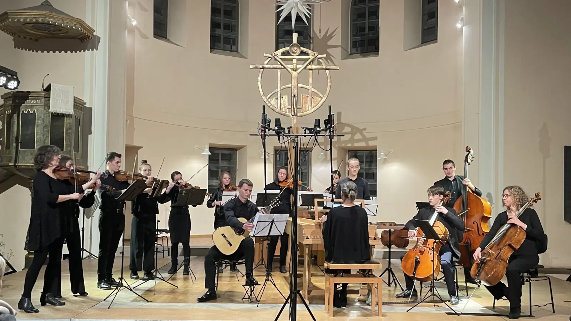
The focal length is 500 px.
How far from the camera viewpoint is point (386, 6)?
11.5 metres

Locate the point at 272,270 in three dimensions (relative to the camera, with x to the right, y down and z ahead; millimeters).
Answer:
(-190, 1647, 7496)

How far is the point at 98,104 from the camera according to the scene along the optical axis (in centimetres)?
877

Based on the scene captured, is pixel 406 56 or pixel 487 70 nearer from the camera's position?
pixel 487 70

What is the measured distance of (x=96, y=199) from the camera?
866cm

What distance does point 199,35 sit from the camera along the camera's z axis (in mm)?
11461

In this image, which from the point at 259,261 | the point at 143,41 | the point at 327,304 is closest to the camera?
the point at 327,304

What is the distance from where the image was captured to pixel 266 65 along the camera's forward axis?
32.7 feet

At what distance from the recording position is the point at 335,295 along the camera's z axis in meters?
5.13

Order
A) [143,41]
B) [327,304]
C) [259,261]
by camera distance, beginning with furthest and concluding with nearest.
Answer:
1. [143,41]
2. [259,261]
3. [327,304]

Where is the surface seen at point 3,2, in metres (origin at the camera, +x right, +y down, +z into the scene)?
(-4.92, -2.76, 8.71)

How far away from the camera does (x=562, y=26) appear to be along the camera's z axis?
830cm

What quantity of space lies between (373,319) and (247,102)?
7.79m

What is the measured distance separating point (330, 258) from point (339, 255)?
0.39 ft

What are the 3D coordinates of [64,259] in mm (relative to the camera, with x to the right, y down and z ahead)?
(-3587, 1612, 8102)

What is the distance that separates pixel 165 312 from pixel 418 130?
7.45m

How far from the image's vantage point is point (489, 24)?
333 inches

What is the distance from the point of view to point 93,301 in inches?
207

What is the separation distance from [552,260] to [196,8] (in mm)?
8830

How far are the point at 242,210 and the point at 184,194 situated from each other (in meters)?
0.74

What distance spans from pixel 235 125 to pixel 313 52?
282 cm

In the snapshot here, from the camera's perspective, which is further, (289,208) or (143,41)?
(143,41)

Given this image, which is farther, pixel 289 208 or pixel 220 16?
pixel 220 16
